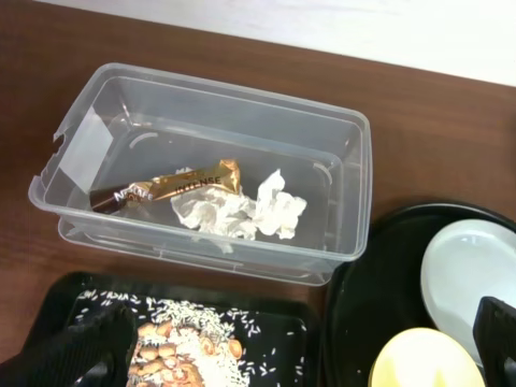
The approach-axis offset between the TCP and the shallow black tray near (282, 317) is 22.2 centimeters.
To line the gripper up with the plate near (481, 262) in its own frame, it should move 23.1 centimeters right and 21.4 centimeters down.
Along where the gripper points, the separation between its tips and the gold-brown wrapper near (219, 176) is 30.1 centimeters.
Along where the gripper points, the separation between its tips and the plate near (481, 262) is 30.6 centimeters.
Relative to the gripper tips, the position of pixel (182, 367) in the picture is lower.
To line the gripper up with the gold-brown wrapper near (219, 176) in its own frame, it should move 10.2 centimeters left and 8.8 centimeters down.
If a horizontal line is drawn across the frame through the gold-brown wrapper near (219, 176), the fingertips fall below it.
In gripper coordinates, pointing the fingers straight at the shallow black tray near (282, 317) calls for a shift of 2.9 centimeters left and 22.6 centimeters down.
